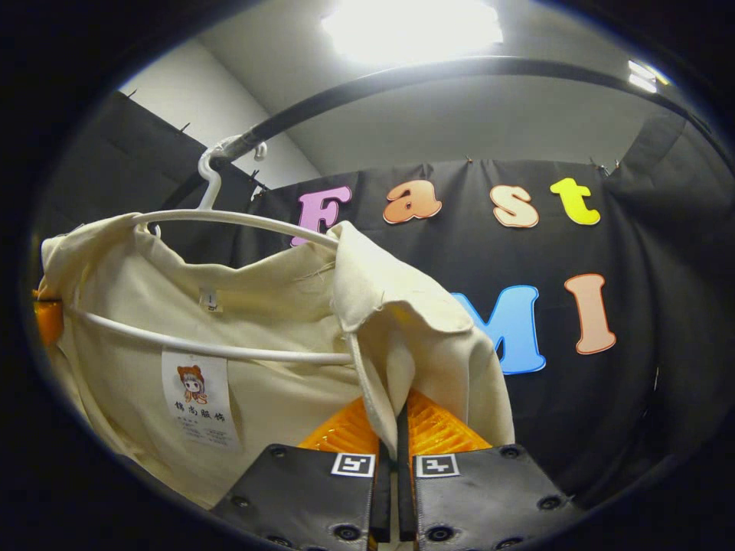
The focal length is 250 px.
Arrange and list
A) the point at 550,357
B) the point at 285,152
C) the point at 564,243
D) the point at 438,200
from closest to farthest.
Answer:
the point at 550,357, the point at 564,243, the point at 438,200, the point at 285,152

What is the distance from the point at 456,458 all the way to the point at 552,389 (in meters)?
0.710

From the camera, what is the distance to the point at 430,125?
1.972m

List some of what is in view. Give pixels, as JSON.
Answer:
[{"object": "black rail", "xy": [440, 70]}, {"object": "white plastic hanger", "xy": [241, 222]}]

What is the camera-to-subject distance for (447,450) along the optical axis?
0.068 meters

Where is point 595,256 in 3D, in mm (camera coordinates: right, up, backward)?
(764, 81, -562)

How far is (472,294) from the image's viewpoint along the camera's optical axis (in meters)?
0.676

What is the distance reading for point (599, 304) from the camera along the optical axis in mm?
504

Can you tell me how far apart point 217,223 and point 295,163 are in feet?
6.214

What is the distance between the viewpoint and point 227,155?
0.153 m

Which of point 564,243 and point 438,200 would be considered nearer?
point 564,243

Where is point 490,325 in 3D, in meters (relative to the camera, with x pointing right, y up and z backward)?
(0.347, -0.162, -0.620)

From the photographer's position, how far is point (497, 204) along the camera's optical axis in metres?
0.769

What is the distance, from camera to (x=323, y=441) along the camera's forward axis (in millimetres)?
78

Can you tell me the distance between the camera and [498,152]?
2088 millimetres

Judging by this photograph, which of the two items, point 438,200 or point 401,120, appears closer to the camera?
point 438,200

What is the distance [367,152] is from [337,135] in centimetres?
42.1

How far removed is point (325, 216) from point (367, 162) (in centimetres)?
203.0
